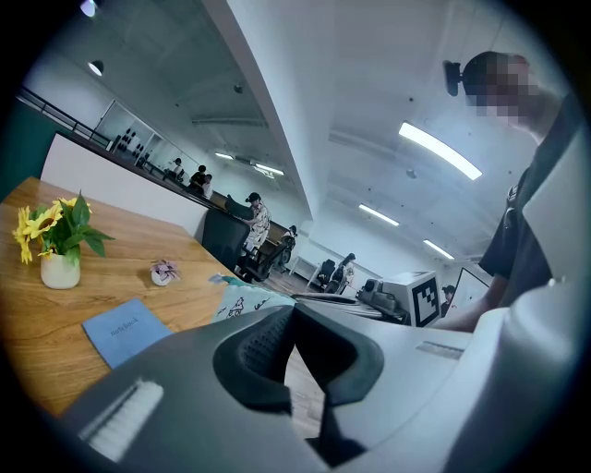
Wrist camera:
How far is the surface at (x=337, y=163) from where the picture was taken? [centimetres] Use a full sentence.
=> The range from the camera to the surface at (x=337, y=163) is 332 centimetres.
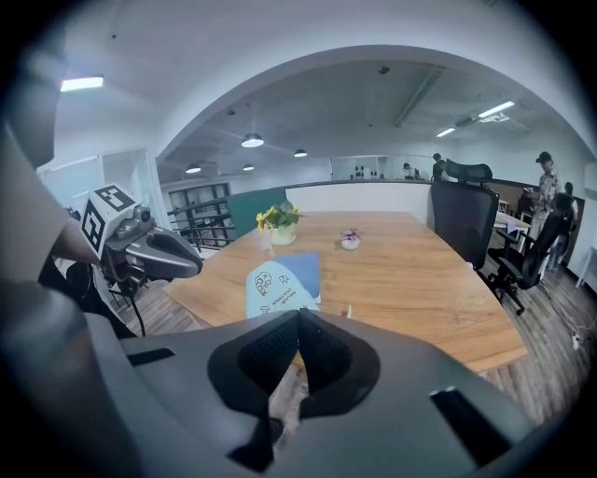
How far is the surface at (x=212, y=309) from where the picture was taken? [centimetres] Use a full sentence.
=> The range from the camera to the surface at (x=212, y=309) is 30 centimetres.
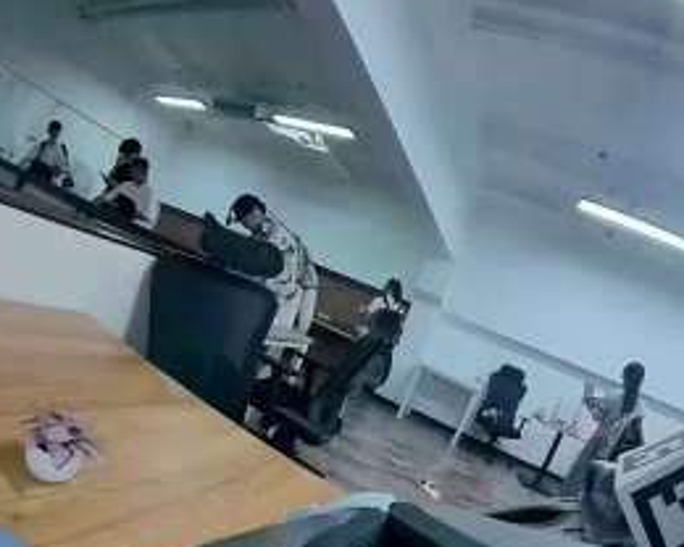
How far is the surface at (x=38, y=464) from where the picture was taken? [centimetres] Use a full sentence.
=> The range from the camera to the surface at (x=38, y=464) is 36 centimetres.
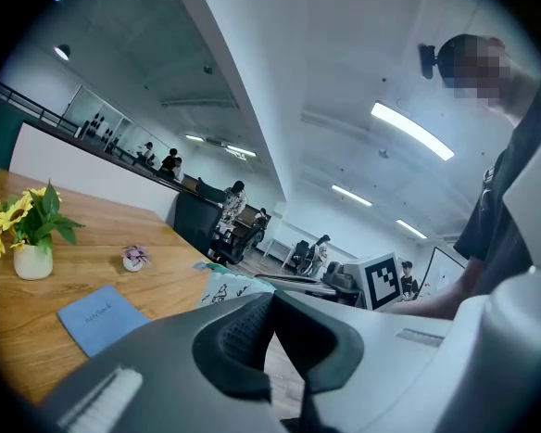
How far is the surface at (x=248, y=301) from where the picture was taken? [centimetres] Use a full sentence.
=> The range from the camera to the surface at (x=248, y=301) is 8 centimetres.
